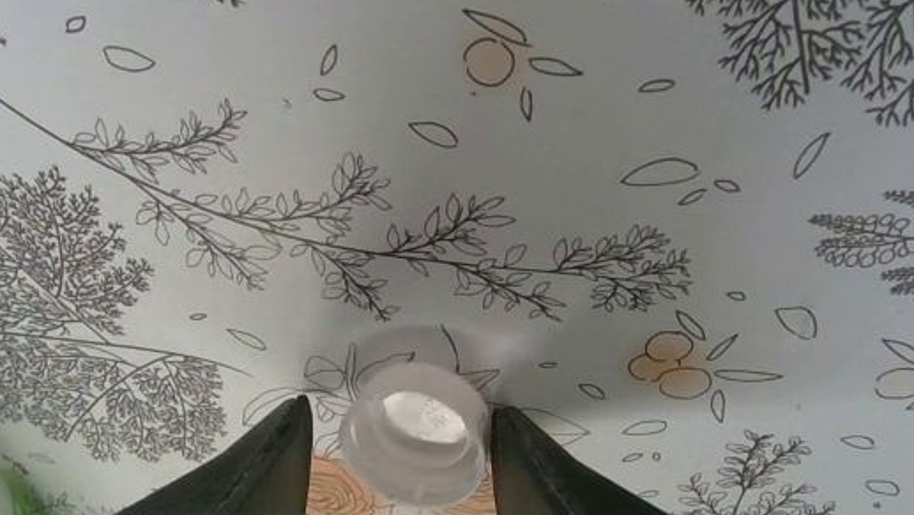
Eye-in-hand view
Operator: Side offset from my fingertips to the white bottle cap?
Robot: right 3 mm
